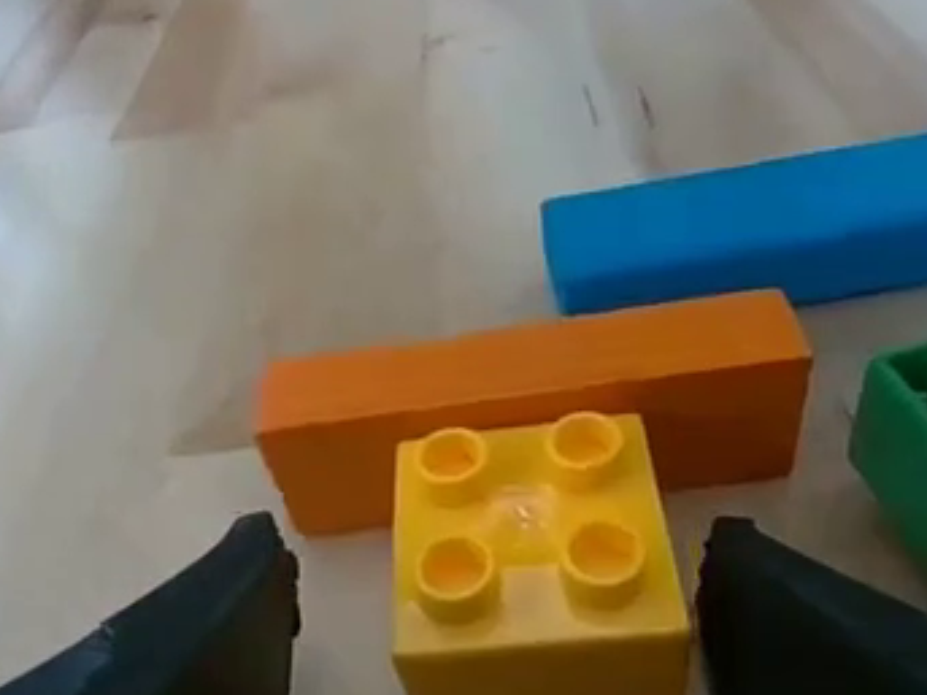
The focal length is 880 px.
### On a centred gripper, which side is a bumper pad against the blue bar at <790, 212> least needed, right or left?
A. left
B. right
A.

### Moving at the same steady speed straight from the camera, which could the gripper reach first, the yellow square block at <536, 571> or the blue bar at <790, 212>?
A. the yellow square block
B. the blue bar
A.

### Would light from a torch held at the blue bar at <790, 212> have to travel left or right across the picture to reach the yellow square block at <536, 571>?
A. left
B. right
A.

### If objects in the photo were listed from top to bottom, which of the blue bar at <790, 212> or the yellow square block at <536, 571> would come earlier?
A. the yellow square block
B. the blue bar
B.

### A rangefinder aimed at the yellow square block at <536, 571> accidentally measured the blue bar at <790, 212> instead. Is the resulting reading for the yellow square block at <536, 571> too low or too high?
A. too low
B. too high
B.

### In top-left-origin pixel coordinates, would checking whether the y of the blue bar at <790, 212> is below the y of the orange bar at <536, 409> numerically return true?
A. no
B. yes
B.

